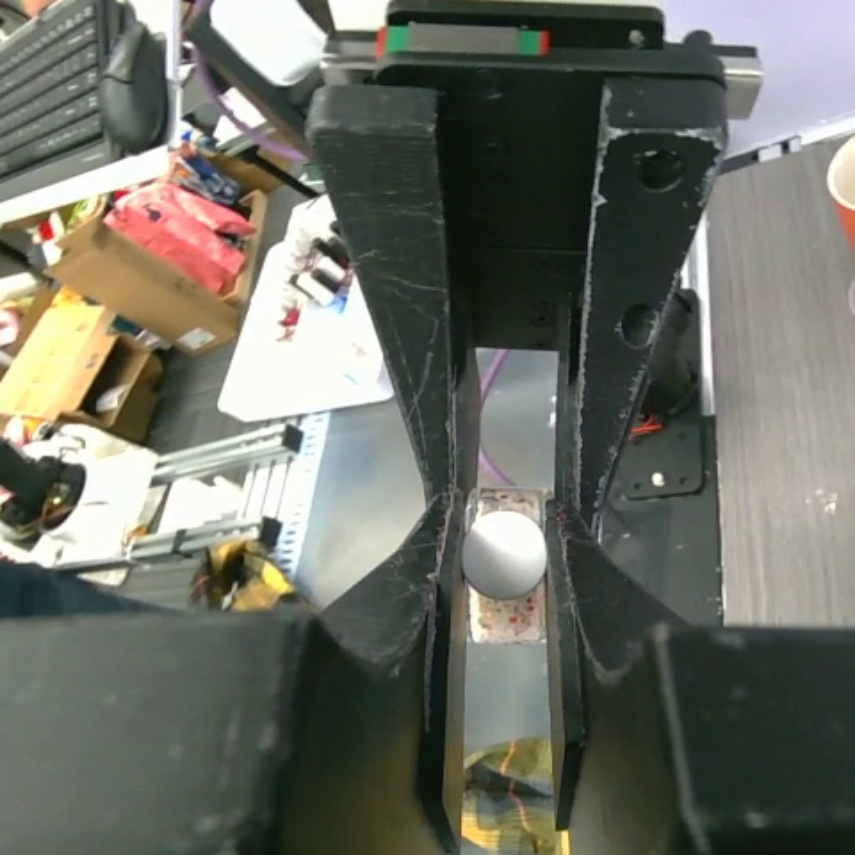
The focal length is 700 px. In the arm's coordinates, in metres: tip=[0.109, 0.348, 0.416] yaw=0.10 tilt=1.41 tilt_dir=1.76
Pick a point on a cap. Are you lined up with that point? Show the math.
Cap: pixel (504, 556)
Going straight down, the gripper lands at: (811, 717)
Gap right in the picture: about 0.011 m, ignoring height (the point only appears left of the landing spot because of the viewpoint)
Gap up in the picture: about -0.018 m, ignoring height (the point only appears above the landing spot because of the viewpoint)
Picture right, in the arm's axes = (cos(yaw), sin(yaw)) = (cos(0.10), sin(0.10)) = (0.995, 0.100)
Picture up, in the arm's axes = (-sin(yaw), cos(yaw)) = (-0.100, 0.995)
Move = gap right * picture right + gap up * picture up = 0.011 * (0.995, 0.100) + (-0.018) * (-0.100, 0.995) = (0.013, -0.017) m
Goal = tip + move = (0.109, 0.348) + (0.013, -0.017) = (0.122, 0.331) m
Length of the move = sqrt(0.013^2 + (-0.017)^2) = 0.021 m
Lined up (within 0.02 m)? 0.021 >= 0.02, so no
